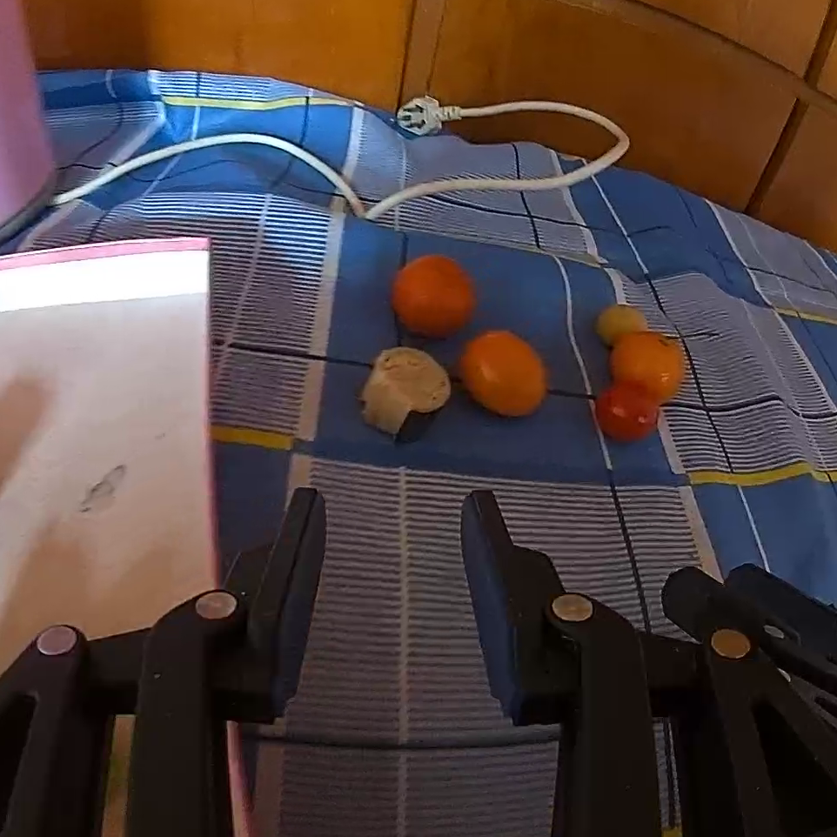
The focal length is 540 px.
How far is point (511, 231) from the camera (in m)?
0.339
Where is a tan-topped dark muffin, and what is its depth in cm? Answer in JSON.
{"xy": [406, 389], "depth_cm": 20.4}
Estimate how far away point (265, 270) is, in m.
0.272
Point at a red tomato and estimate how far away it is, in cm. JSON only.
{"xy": [626, 411], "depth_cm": 22.6}
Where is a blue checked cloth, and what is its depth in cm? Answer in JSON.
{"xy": [483, 472], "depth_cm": 21.1}
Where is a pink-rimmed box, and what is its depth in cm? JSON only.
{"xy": [134, 388], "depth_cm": 20.2}
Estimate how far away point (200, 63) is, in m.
0.374
